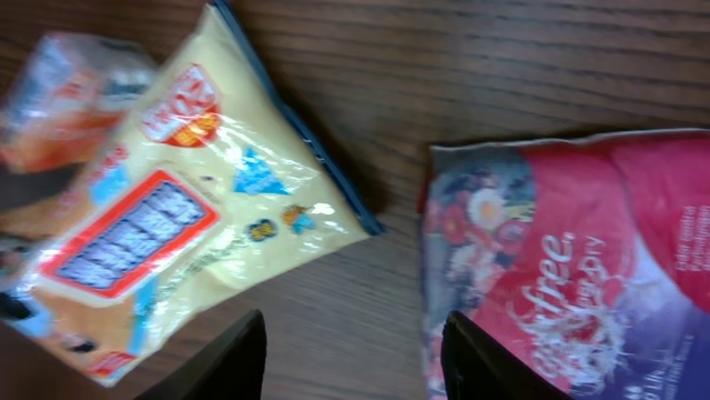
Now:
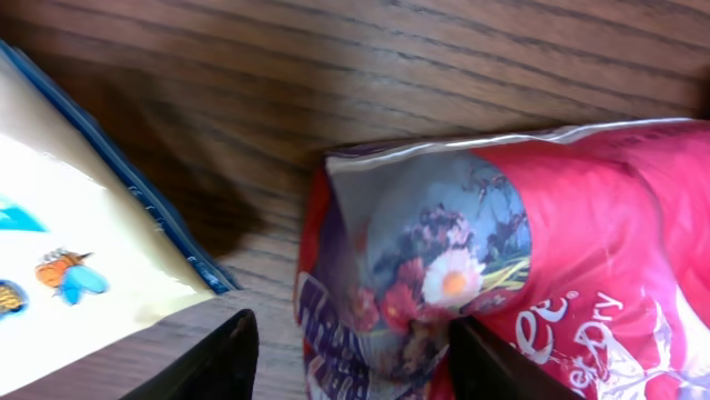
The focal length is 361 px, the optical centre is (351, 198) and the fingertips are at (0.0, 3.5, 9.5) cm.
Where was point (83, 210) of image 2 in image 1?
[308, 184]
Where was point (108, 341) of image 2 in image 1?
[313, 257]
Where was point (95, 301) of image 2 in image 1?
[309, 234]
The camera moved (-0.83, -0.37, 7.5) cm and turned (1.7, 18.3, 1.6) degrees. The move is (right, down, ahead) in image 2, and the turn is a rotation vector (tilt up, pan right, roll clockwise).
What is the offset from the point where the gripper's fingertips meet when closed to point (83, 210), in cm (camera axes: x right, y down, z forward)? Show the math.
Same point in image 1: (308, 184)
Lens distortion: small
With the camera's turn undone = (308, 184) rotated by (-1.7, -18.3, -1.6) degrees = (182, 197)
Disparity in x = 182 - 83 = 99 px
Pixels from centre = 182 - 351 = -169 px
Depth = (focal length × move right - pixels from centre × move ahead) / disparity = (361 × (-0.83) - (-169) × 7.5) / 99 = (-299.63 - (-1267.5)) / 99 = 967.87 / 99 = 9.8 cm
Right of the camera = (x - centre x) × depth / focal length = (83 - 351) × 9.8 / 361 = -7.3 cm
Down from the camera = (y - centre y) × depth / focal length = (210 - 198) × 9.8 / 361 = 0.3 cm
From the fingertips = (right, down, depth) - fingertips = (-7.3, 0.3, 9.8) - (0.0, 3.5, 9.5) = (-7.3, -3.2, 0.3) cm
Between the fingers? no
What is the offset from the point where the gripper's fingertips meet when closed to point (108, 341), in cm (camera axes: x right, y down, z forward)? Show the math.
Same point in image 1: (313, 257)
Lens distortion: small
With the camera's turn undone = (313, 257) rotated by (-1.7, -18.3, -1.6) degrees = (189, 277)
Disparity in x = 189 - 108 = 81 px
Pixels from centre = 189 - 351 = -162 px
Depth = (focal length × move right - pixels from centre × move ahead) / disparity = (361 × (-0.83) - (-162) × 7.5) / 81 = (-299.63 - (-1215)) / 81 = 915.37 / 81 = 11.3 cm
Right of the camera ≈ -7.7 cm
Down from the camera ≈ 4.6 cm
From the fingertips = (right, down, depth) - fingertips = (-7.7, 4.6, 11.3) - (0.0, 3.5, 9.5) = (-7.7, 1.1, 1.8) cm
Between the fingers? no
